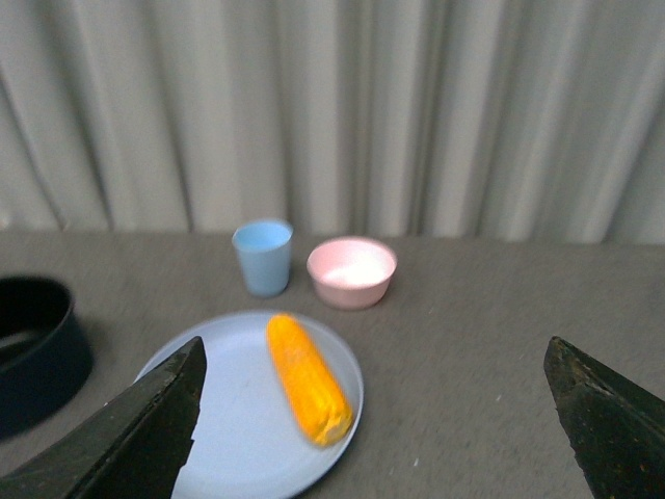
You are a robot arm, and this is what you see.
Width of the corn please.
1.8 in.

